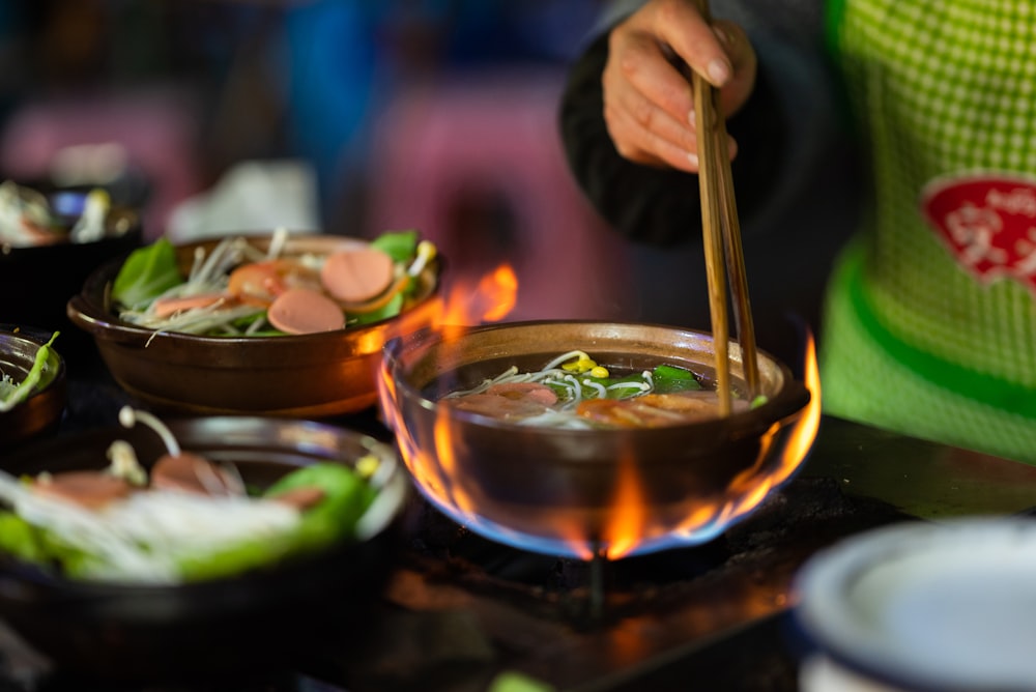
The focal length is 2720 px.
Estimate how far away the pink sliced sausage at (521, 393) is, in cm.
116.6
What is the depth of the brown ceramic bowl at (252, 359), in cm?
124.1
